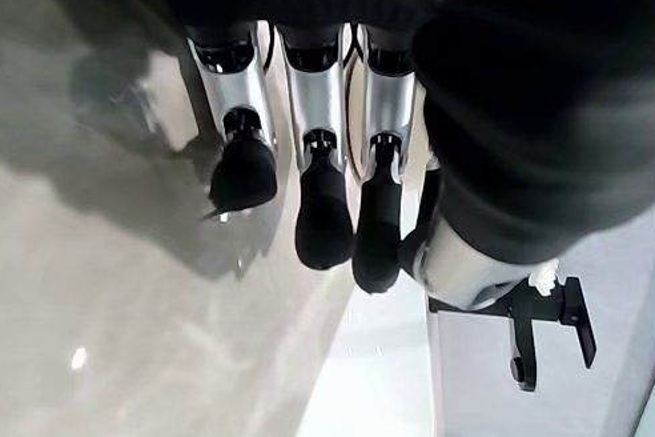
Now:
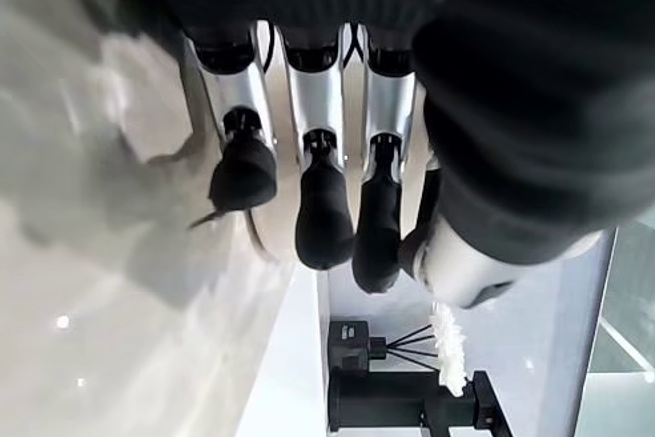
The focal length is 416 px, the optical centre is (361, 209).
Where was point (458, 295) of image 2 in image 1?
on the gripper
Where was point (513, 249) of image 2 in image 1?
on the gripper
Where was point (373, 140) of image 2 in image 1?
on the gripper
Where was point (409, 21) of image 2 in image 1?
on the gripper
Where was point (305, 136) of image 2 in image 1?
on the gripper
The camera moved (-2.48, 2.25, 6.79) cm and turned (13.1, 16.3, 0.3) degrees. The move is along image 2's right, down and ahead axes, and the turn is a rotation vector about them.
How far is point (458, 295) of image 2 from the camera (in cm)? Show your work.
Same point in image 1: it moves with the camera, so can't triangulate
Estimated depth ≈ 10.6 cm
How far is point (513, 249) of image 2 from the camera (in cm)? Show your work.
Same point in image 1: it moves with the camera, so can't triangulate
Estimated depth ≈ 7.8 cm
